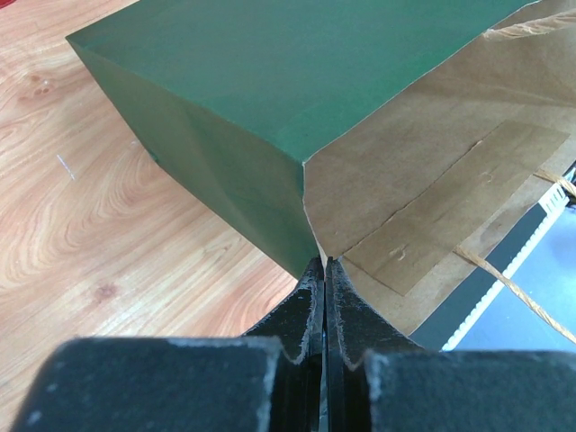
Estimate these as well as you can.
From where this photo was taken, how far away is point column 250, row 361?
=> 3.4 cm
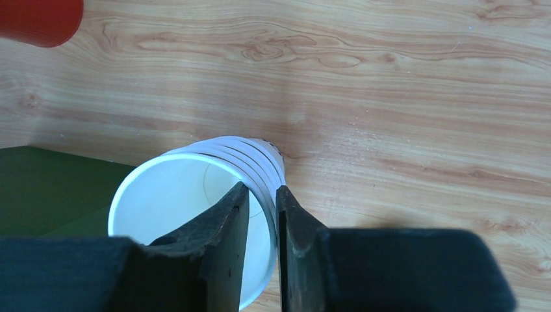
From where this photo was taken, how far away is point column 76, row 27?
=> 32.4 cm
